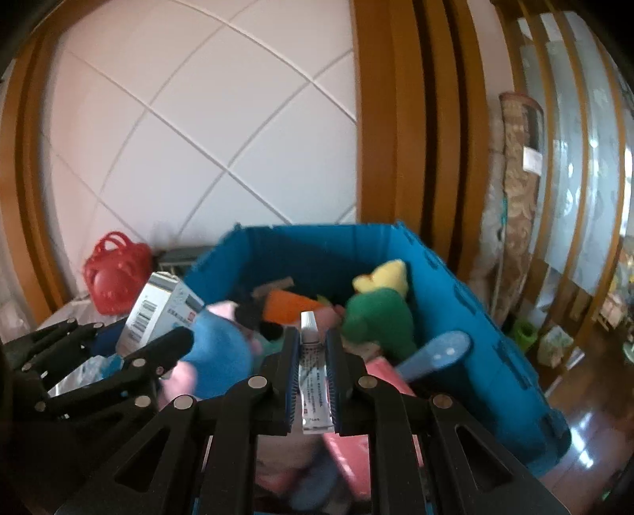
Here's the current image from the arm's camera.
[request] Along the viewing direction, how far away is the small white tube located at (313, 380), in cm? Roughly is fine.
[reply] Its depth is about 11 cm.
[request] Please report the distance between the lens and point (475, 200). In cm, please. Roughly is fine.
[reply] Its depth is about 71 cm.
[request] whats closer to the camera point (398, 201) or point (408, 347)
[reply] Pretty sure it's point (408, 347).
